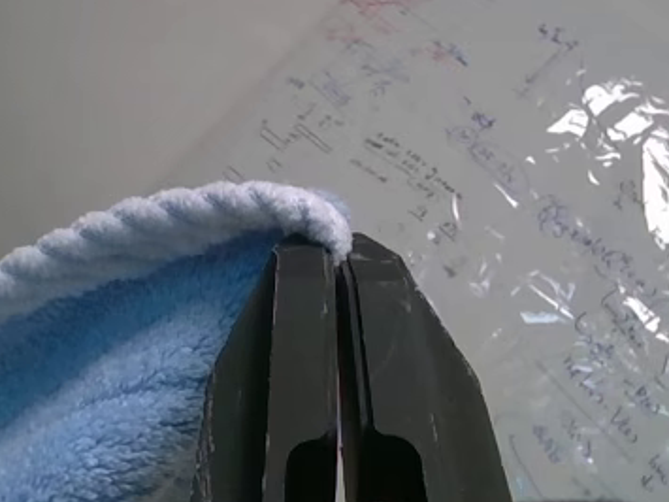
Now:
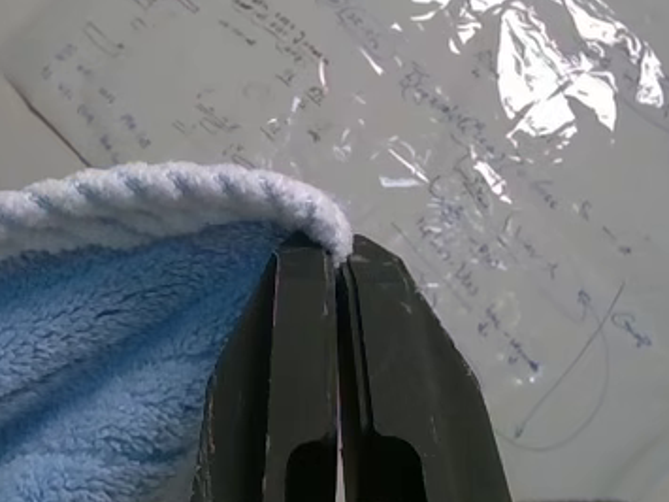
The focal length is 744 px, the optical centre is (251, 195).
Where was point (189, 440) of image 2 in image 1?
out of view
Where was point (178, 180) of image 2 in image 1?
moved
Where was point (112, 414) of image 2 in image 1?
out of view
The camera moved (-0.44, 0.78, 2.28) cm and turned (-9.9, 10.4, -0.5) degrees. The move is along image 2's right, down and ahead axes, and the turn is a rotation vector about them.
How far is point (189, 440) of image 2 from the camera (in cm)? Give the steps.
In image 1: out of view, so can't triangulate
Depth by eye ≈ 12.5 cm
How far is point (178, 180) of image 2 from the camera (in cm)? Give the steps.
In image 1: it moved, so can't triangulate
Depth by eye ≈ 12.1 cm
